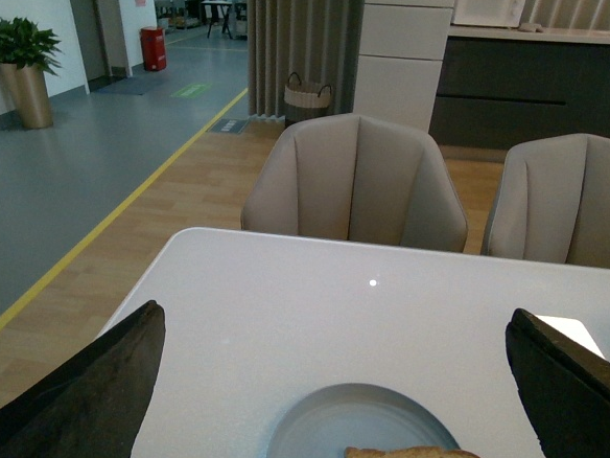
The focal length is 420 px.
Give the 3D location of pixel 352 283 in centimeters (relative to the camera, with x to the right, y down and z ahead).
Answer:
(8.0, 9.2, 70.5)

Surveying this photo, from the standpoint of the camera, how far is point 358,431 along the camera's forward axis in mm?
454

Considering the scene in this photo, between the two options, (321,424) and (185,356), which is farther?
(185,356)

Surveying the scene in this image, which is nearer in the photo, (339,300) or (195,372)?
(195,372)

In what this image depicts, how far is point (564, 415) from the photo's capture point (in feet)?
0.27

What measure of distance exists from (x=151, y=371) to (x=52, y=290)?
6.873 ft

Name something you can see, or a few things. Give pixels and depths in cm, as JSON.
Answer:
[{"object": "plate", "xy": [306, 434], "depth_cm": 44.9}]

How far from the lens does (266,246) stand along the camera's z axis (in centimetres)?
79.5

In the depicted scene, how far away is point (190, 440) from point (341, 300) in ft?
1.01

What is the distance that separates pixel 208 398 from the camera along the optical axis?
49.6 cm

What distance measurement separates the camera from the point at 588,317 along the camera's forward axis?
2.131 feet

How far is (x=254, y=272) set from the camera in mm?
726

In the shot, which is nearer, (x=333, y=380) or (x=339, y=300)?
(x=333, y=380)

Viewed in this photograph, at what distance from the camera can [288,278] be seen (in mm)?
714

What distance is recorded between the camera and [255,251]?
2.557 ft

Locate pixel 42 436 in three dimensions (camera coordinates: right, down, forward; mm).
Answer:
(-38, 30, 59)

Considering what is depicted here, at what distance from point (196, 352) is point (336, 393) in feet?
0.66

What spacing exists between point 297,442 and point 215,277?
0.34 m
